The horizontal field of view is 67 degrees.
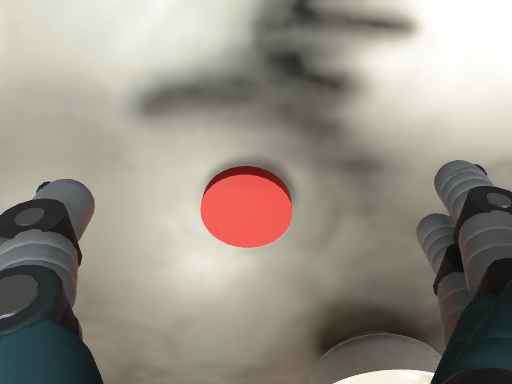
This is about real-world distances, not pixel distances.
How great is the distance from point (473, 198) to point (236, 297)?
7.59 inches

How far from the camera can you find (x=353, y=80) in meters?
0.18

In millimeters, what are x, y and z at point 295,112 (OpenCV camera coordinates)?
(20, -40, 195)

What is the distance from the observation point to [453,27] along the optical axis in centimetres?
17.1

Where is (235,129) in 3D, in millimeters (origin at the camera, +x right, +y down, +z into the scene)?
(-11, -32, 201)

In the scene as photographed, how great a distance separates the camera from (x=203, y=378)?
33.3cm

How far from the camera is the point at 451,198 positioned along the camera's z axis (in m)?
0.12

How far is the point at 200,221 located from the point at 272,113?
0.08 metres

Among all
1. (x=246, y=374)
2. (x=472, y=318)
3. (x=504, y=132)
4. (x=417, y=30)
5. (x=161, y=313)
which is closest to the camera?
(x=472, y=318)

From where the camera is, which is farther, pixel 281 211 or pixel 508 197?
pixel 281 211

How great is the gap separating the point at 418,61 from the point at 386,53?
1.6cm

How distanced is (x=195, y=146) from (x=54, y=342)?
0.448ft

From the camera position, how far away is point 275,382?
33.4cm

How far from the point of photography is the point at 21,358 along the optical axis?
0.258 ft

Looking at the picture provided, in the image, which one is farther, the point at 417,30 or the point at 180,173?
the point at 180,173

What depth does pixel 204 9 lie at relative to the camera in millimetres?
170

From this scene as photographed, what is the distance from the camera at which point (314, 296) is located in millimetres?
271

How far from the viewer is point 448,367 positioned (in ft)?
0.24

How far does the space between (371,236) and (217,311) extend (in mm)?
124

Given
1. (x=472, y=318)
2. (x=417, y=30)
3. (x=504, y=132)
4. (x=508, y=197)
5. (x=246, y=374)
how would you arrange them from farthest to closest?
(x=246, y=374)
(x=504, y=132)
(x=417, y=30)
(x=508, y=197)
(x=472, y=318)

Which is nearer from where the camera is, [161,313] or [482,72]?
[482,72]

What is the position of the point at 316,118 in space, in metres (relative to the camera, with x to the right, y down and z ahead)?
(0.031, -0.037, 0.197)

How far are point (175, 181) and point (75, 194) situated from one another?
0.09 metres
